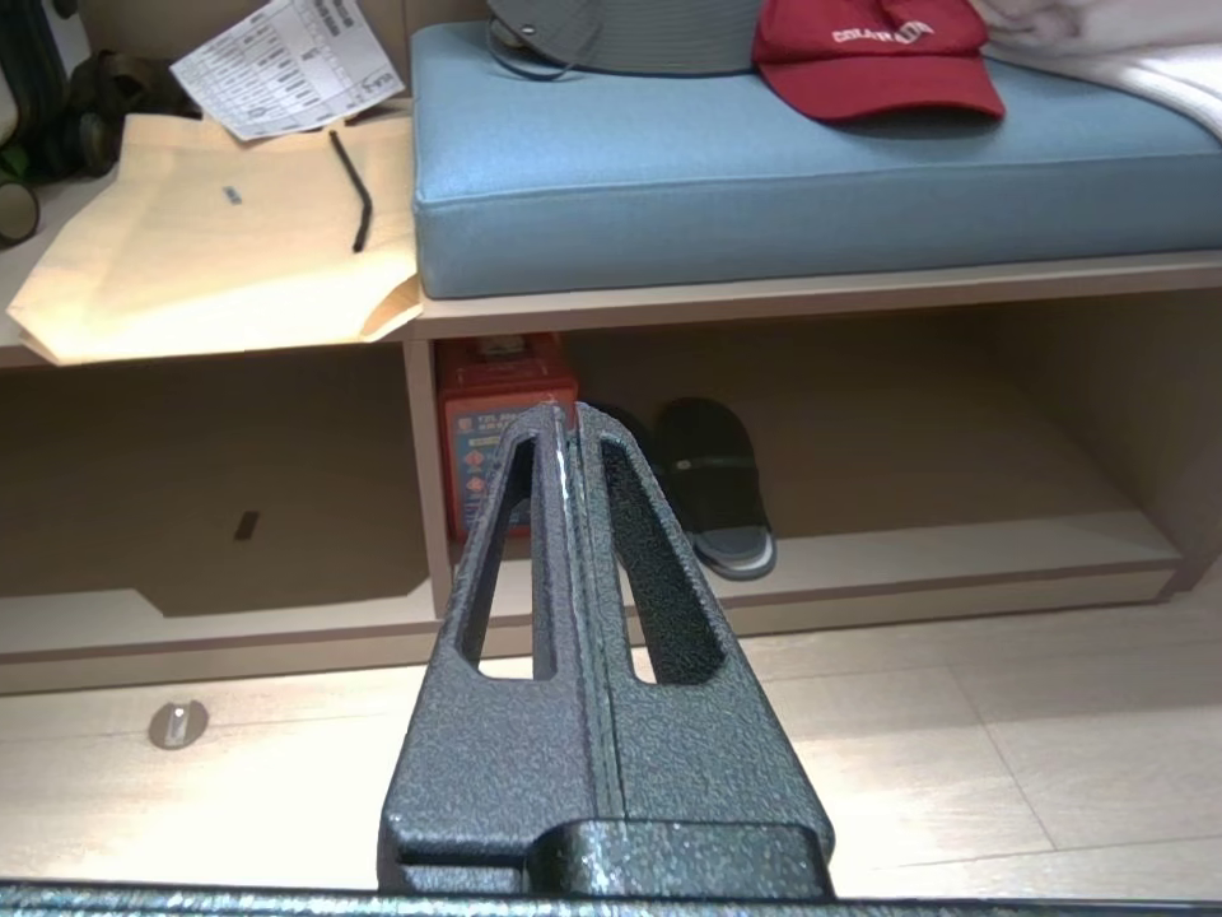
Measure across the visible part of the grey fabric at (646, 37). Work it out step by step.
Real size ~ 20.4 cm
Opposite edges: (516, 37), (752, 37)
Size in pixels = 752 - 516 = 236 px
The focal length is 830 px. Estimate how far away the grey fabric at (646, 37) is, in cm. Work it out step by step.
Depth = focal length * real size / size in pixels = 830 * 20.4 / 236 = 71.7 cm
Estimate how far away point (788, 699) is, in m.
0.84
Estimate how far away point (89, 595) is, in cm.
88.0
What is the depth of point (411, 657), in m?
0.87
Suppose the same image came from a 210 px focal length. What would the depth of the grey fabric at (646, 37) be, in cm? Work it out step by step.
Depth = focal length * real size / size in pixels = 210 * 20.4 / 236 = 18.2 cm
